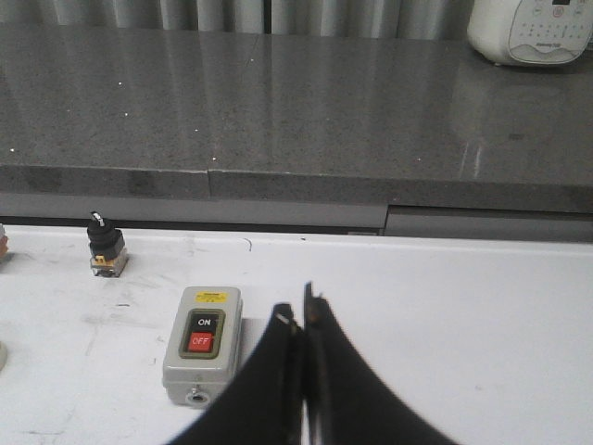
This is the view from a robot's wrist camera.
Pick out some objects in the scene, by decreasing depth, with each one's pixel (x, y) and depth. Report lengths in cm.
1. white rice cooker: [536, 32], 80.8 cm
2. gray switch box: [201, 356], 37.9 cm

